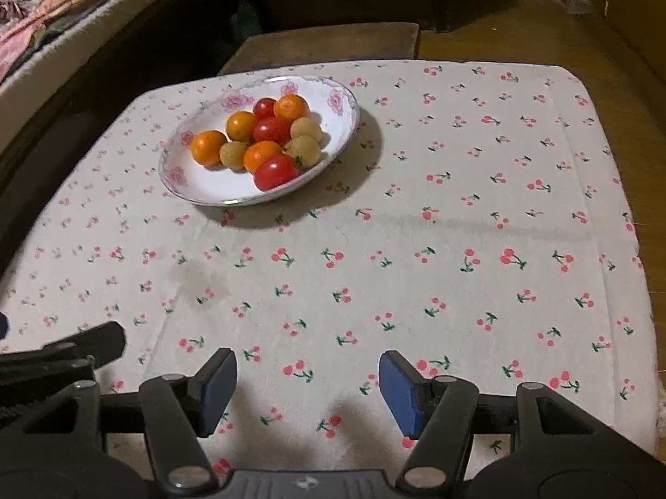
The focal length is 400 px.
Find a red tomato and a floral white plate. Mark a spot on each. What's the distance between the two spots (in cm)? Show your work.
Red tomato: at (280, 169), depth ≈ 29.9 cm
Floral white plate: at (334, 106), depth ≈ 35.5 cm
Gap in the image plane ≈ 8.8 cm
Depth gap = 35.5 - 29.9 = 5.6 cm
Distance = √(gap in the image plane² + depth gap²) = √(8.8² + 5.6²) = 10.4 cm
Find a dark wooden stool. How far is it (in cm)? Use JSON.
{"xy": [367, 40], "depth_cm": 48.7}
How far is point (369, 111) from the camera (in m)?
0.369
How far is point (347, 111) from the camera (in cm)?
33.2
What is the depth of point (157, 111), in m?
0.484
